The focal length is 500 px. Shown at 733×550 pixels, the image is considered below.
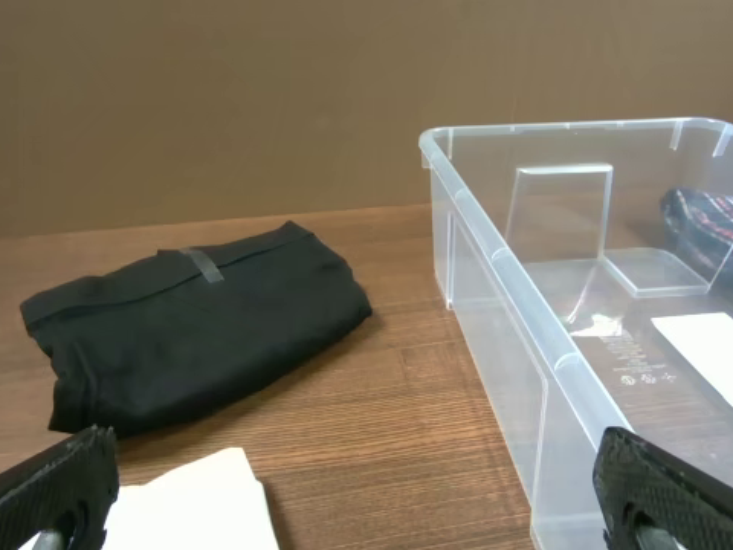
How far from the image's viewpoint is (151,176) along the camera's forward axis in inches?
22.60

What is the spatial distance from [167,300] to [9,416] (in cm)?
13.0

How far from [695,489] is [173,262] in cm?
40.6

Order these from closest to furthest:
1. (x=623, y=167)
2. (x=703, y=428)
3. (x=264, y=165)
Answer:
(x=703, y=428), (x=623, y=167), (x=264, y=165)

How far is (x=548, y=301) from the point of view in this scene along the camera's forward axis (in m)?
0.433

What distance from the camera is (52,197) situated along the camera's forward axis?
0.572 m

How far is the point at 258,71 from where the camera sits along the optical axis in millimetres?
529

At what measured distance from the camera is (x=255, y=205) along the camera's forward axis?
24.02 inches

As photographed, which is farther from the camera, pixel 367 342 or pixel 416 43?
pixel 416 43

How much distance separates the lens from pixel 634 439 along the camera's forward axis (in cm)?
8.5

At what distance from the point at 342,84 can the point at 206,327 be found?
326 millimetres

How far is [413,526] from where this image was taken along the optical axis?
26.4 cm

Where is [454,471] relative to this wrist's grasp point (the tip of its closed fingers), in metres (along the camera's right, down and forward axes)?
(0.054, 0.082, 0.197)

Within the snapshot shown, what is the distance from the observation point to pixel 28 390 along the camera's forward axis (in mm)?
360

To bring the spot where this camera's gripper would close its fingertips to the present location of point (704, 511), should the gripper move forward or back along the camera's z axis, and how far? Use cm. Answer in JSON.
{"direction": "back", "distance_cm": 2.9}

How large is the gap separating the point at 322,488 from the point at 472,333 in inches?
6.17

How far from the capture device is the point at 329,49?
527mm

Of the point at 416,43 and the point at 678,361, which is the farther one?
the point at 416,43

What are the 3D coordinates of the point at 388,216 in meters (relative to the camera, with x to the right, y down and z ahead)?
(0.027, -0.071, 0.603)

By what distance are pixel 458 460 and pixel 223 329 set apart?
185 millimetres

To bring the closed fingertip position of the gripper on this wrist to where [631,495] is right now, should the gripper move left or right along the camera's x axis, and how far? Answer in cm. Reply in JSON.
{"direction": "right", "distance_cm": 4.7}

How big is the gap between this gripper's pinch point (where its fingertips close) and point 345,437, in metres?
0.232

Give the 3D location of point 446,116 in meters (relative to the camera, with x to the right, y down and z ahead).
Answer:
(0.094, -0.185, 0.582)

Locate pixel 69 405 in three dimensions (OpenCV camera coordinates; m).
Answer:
(-0.169, 0.074, 0.278)

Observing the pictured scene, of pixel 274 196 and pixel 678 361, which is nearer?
pixel 678 361

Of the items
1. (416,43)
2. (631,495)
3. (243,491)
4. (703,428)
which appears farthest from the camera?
(416,43)

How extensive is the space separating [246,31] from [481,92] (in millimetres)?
267
